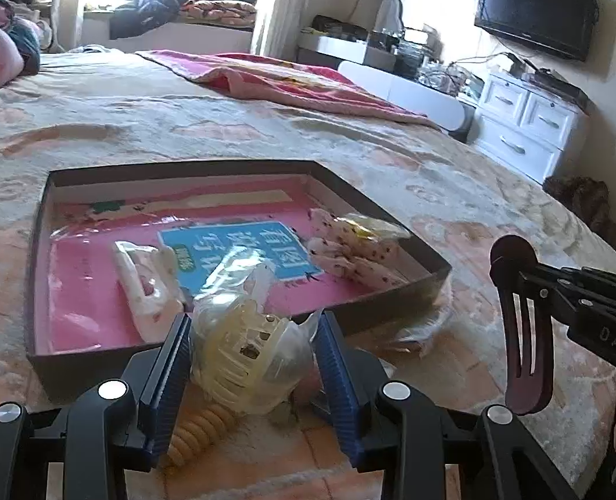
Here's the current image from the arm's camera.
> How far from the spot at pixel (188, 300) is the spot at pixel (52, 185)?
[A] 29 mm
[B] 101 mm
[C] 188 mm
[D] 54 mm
C
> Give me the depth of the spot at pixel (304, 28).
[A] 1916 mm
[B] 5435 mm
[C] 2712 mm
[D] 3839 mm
C
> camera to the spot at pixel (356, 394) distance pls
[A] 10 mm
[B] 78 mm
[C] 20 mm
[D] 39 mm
B
